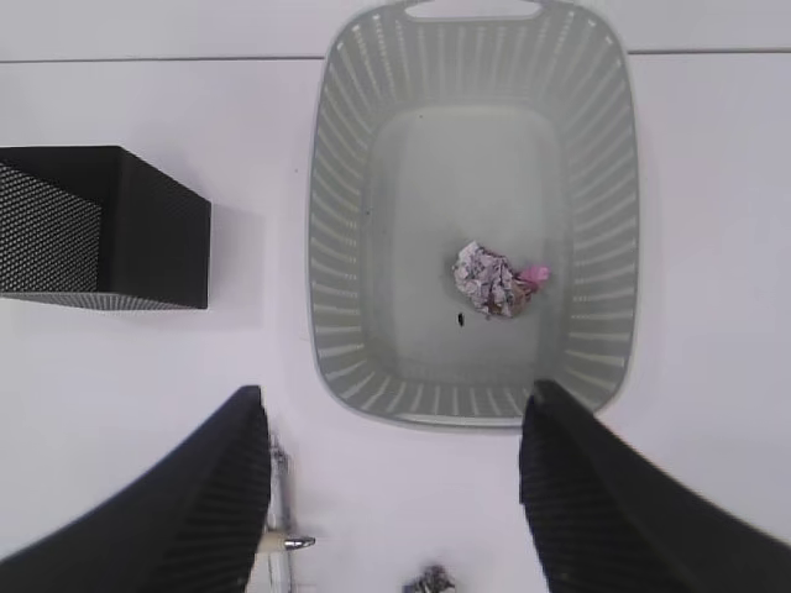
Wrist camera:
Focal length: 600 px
**Question:** Lateral shift needed to align the end effector with the basket at 485,130, in millimetres? Answer in JSON. Positive means right.
**Answer:** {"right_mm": 65}

**Question:** How far is it, along the gripper's heading, from the fingertips to the basket at 485,130, in millimetres? Answer in JSON.
**Answer:** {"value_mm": 288}

